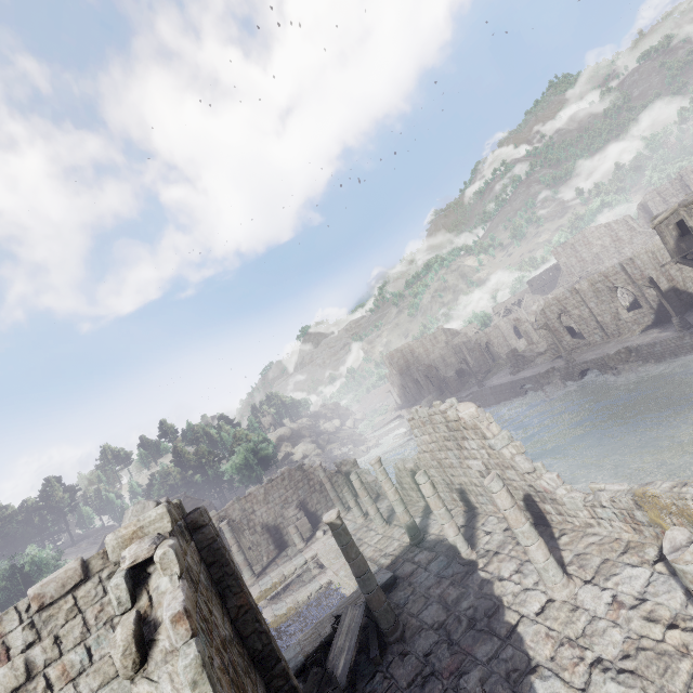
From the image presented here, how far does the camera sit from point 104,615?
6258 millimetres

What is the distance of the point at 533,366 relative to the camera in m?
43.6

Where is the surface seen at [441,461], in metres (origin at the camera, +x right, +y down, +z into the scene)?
(4.32, 5.26, 15.80)

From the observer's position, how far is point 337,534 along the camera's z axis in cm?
1094

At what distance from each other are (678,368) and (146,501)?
110 feet

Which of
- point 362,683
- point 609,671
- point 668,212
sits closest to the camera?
point 609,671

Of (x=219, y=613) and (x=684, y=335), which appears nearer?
(x=219, y=613)

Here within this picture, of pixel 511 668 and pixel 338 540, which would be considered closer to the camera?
pixel 511 668

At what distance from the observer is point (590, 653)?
724 centimetres

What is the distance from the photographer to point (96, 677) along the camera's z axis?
19.6ft

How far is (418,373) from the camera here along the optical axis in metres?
70.1

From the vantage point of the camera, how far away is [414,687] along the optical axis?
8.61 m

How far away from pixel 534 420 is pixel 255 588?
26701 mm

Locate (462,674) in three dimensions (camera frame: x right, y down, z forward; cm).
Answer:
(277, 781, 826)

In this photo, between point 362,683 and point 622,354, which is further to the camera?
point 622,354

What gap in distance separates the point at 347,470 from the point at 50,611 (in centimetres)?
2289

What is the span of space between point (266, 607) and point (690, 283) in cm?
4326

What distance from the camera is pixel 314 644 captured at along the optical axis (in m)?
11.7

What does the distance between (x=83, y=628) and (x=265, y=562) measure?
798 inches

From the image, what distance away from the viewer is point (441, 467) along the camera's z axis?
1598cm

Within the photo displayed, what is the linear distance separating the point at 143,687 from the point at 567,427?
30492 millimetres

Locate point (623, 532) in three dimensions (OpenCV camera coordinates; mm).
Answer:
(7710, 5175, 9656)

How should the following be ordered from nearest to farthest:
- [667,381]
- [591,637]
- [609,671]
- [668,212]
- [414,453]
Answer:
[609,671] < [591,637] < [668,212] < [667,381] < [414,453]
